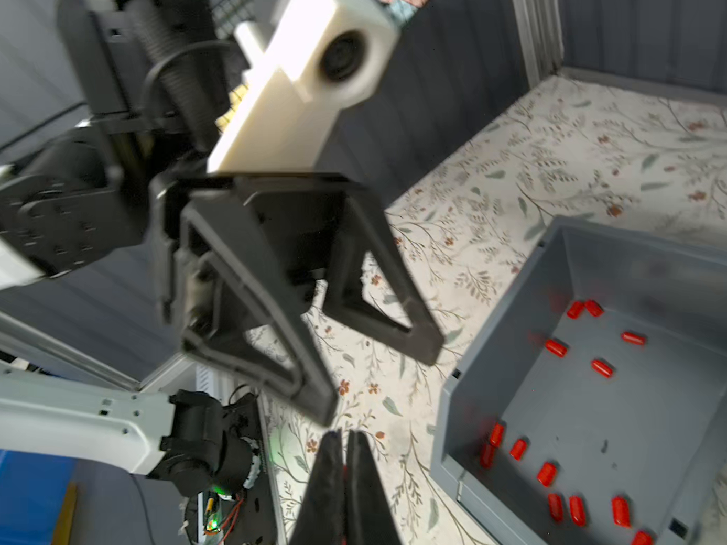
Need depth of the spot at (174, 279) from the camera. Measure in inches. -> Approx. 5.4in.
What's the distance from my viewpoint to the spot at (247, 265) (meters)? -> Approx. 0.117m.
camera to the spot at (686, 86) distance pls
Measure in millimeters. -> Approx. 503mm.
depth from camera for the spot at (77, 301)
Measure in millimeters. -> Approx. 595mm.
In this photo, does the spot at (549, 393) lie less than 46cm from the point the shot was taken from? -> Yes.
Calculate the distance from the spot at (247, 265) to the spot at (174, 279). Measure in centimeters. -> Approx. 4.1cm.
